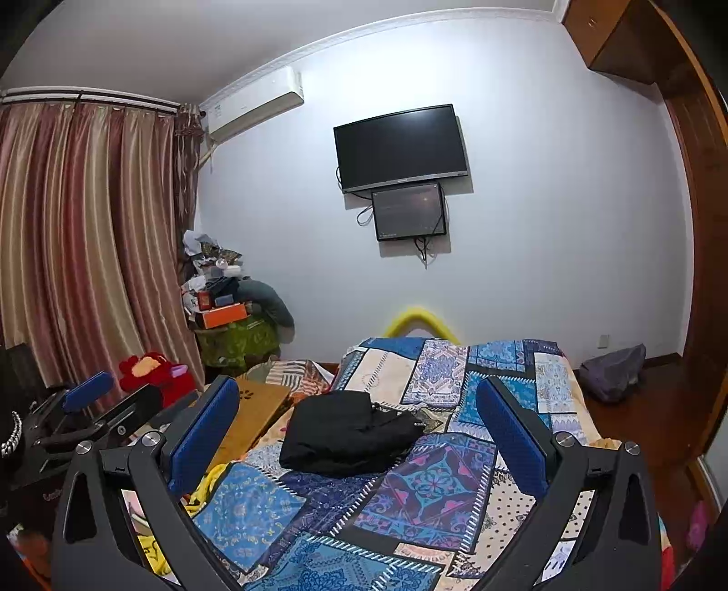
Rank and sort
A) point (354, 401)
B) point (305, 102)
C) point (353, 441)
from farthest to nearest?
point (305, 102) → point (354, 401) → point (353, 441)

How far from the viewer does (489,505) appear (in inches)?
12.89

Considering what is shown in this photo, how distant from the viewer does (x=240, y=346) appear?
1.61 m

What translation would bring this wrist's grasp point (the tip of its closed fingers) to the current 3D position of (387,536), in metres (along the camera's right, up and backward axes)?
(0.049, -0.313, -0.172)

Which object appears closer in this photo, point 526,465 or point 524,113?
point 526,465

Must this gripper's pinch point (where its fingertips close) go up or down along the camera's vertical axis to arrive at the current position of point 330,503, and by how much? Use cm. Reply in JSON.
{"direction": "down", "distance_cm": 32.2}

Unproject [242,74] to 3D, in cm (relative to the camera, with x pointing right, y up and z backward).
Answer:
(-89.0, 180.5, -155.6)

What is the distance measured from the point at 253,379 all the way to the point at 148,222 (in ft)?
4.40

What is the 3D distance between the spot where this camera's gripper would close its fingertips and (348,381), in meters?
0.71

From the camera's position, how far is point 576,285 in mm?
1278

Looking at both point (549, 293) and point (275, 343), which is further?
point (275, 343)

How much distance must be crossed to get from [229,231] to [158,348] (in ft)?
3.40

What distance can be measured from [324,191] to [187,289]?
1224 millimetres

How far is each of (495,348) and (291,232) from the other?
57.24 inches

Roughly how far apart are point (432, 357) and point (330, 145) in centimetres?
142.3

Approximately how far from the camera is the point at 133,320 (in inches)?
53.03

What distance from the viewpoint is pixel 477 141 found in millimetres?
1290

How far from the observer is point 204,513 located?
37.1cm

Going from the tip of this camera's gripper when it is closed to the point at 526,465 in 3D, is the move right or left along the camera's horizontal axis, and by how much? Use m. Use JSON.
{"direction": "right", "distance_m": 0.056}

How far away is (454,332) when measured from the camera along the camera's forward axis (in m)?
1.61

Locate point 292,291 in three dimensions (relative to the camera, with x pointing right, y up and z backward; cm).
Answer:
(-42.8, 6.3, -190.6)

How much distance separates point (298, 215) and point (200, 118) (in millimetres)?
1426

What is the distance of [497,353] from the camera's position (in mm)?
818

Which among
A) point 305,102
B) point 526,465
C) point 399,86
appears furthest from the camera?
point 305,102

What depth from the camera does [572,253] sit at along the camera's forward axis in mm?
1249

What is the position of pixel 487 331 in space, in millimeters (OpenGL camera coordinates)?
(801, -189, -1539)
